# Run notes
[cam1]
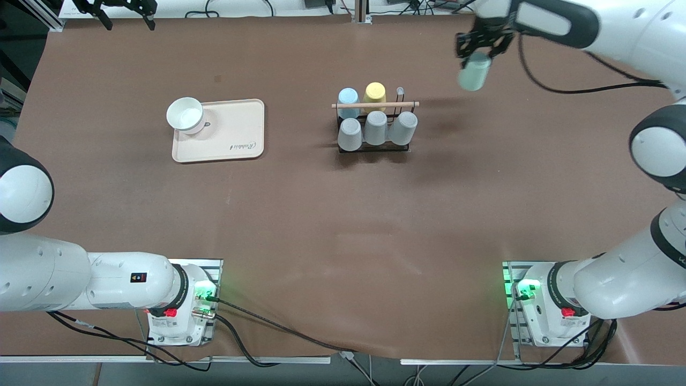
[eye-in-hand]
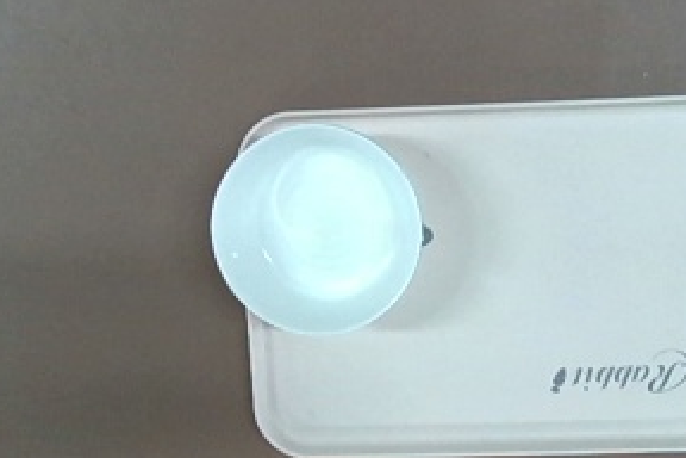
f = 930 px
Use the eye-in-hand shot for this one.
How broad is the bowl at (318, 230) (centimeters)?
Around 12.0 cm.
